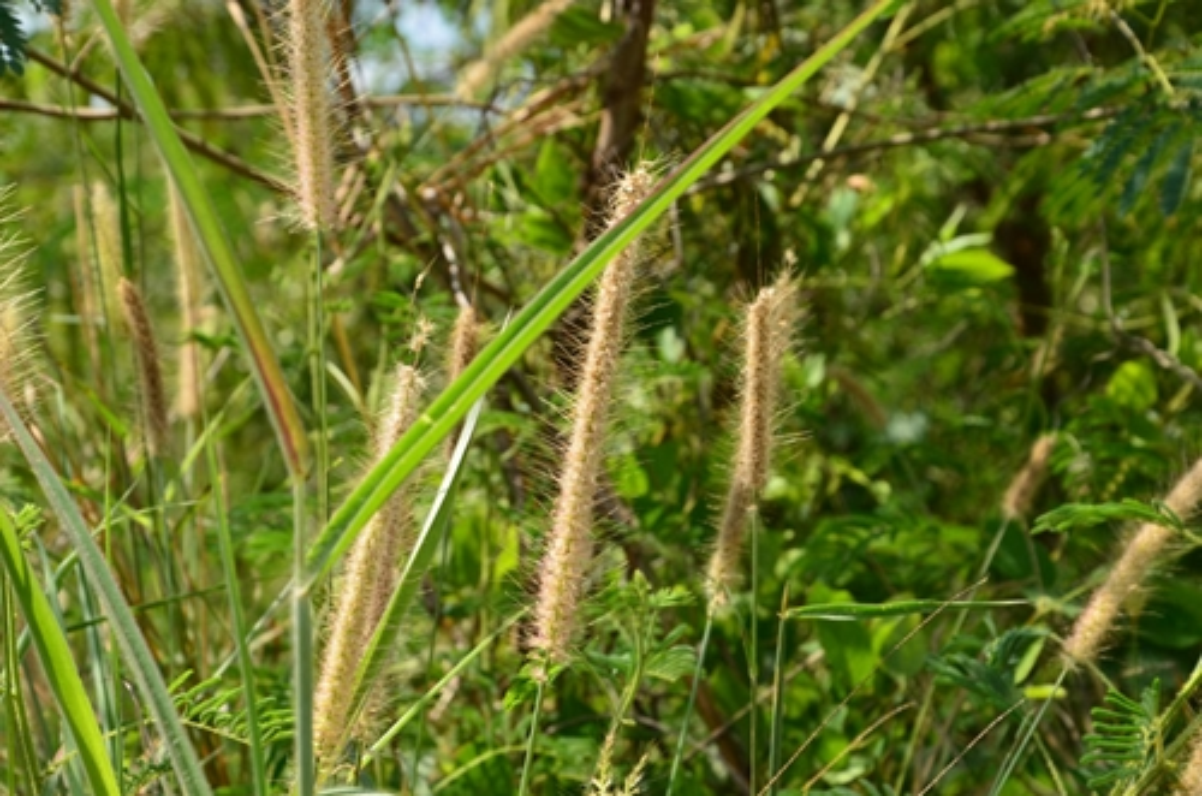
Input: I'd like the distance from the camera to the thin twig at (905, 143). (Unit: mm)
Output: 1166 millimeters
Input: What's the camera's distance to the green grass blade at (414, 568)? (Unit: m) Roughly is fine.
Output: 0.67 meters
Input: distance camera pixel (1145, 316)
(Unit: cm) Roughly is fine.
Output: 138 centimeters
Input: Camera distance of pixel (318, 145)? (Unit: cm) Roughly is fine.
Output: 72 centimeters
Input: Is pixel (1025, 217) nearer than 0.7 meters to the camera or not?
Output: no
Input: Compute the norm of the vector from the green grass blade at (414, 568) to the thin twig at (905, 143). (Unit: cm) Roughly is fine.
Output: 56 centimeters
